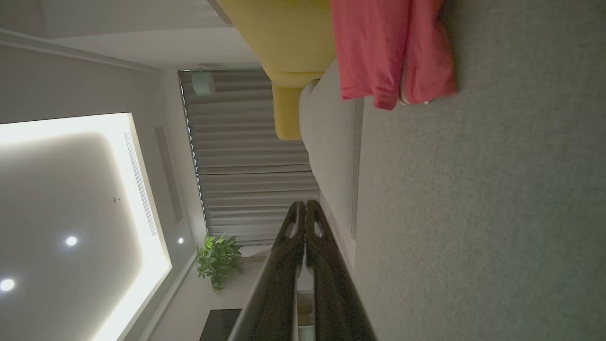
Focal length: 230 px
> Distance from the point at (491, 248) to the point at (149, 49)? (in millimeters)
2681
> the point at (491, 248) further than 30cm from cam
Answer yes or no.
No
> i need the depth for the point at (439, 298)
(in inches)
6.8
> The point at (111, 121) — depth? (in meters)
2.511
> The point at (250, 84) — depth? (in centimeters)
336.9
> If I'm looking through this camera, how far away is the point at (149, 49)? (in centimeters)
199.1
